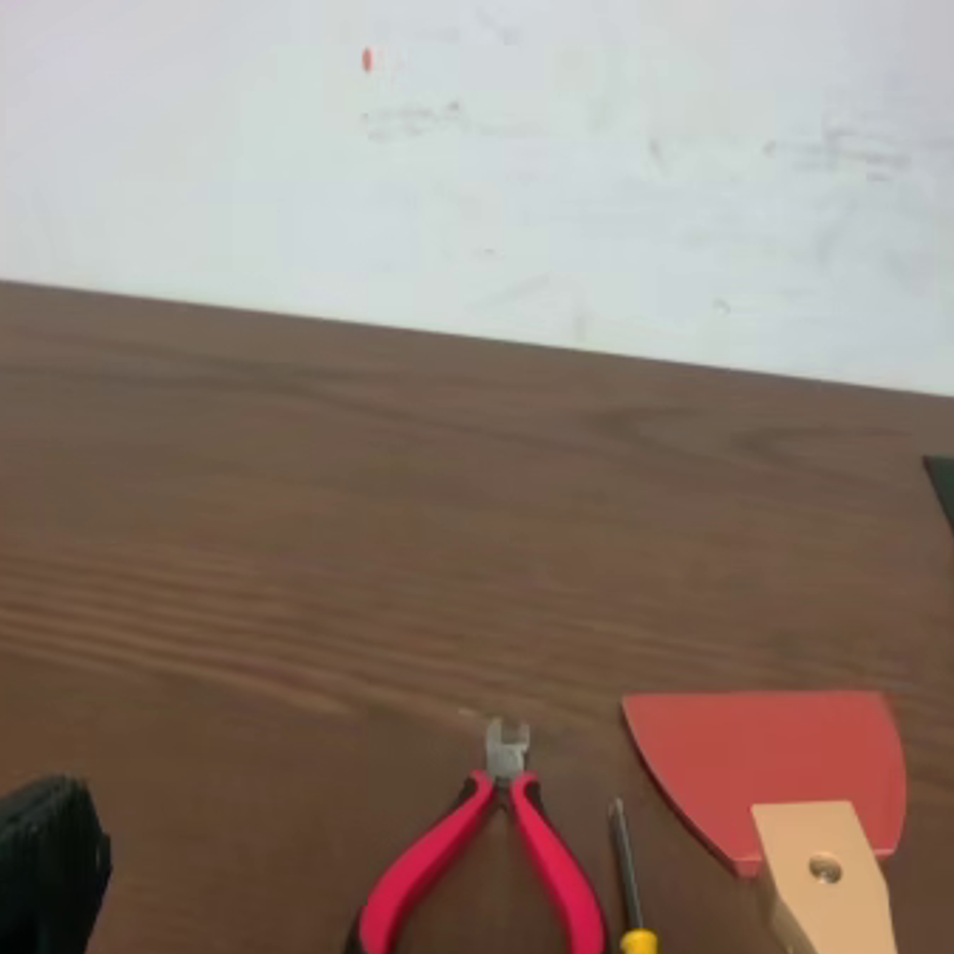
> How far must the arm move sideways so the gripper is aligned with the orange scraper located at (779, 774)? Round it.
right: 3 inches
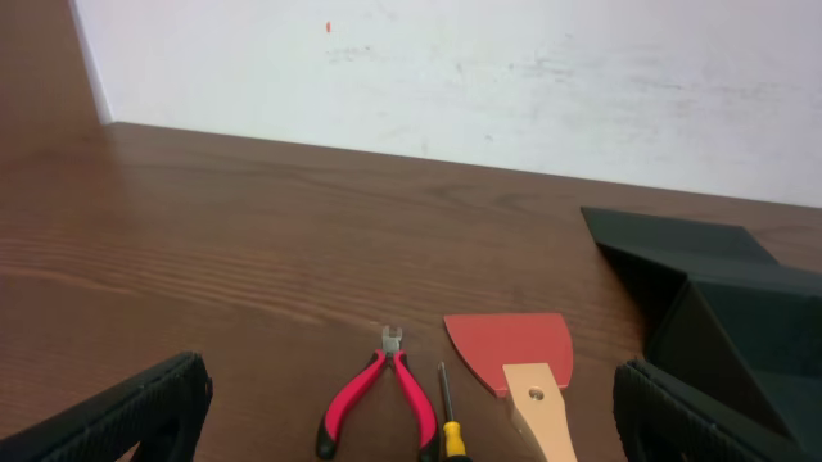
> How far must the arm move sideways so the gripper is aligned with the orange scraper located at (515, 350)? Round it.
right: 3 inches
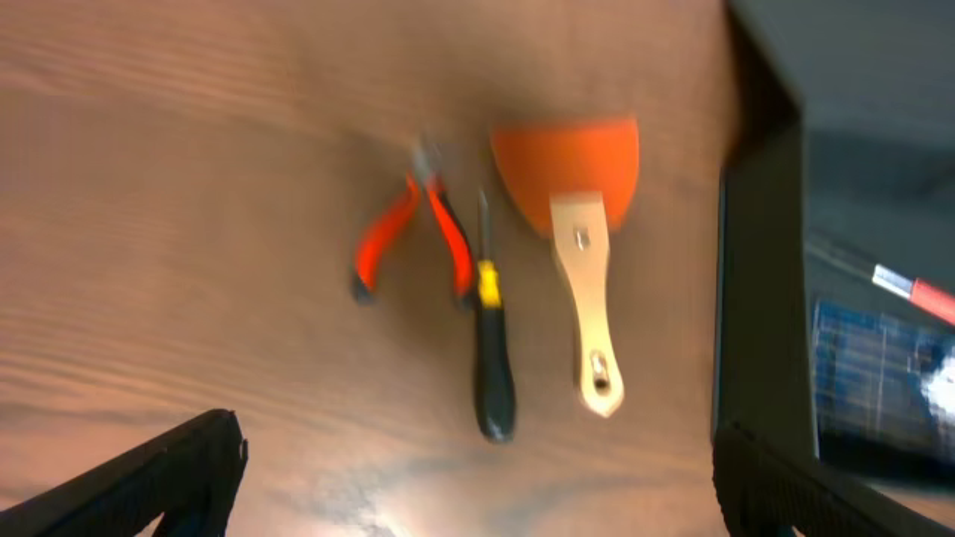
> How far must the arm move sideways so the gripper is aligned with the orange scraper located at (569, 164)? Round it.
right: 2 inches
